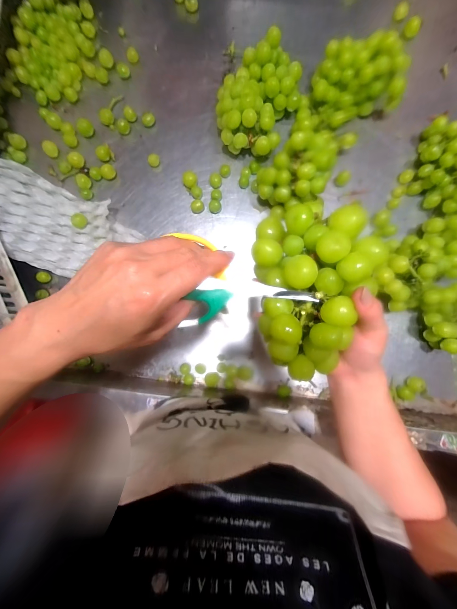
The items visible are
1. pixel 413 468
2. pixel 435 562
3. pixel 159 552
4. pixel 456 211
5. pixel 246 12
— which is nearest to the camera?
pixel 159 552

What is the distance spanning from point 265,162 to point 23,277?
509 mm

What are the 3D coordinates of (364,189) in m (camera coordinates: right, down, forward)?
(0.275, -0.232, 0.494)

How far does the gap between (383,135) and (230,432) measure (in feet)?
2.121

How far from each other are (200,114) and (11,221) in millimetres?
422

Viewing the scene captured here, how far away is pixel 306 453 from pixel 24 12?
908 mm

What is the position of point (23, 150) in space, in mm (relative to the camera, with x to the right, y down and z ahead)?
(-423, -318, 506)

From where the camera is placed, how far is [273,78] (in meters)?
0.450

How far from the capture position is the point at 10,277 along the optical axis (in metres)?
0.410

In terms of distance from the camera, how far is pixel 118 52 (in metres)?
0.513

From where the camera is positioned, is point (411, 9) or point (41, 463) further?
point (411, 9)

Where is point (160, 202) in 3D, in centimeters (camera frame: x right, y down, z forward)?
(-13.9, -20.8, 49.8)

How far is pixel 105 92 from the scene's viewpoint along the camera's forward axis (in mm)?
521

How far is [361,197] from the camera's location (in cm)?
49.5

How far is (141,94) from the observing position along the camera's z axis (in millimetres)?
521

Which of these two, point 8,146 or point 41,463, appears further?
point 8,146

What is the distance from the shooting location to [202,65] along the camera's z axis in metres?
0.520

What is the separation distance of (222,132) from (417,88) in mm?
444

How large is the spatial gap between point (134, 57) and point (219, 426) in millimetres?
724

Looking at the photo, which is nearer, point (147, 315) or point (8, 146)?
point (147, 315)

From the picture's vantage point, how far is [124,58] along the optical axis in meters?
0.514

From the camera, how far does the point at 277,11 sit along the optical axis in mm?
532

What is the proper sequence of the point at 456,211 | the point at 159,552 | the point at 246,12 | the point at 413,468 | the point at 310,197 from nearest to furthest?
the point at 159,552
the point at 413,468
the point at 310,197
the point at 456,211
the point at 246,12
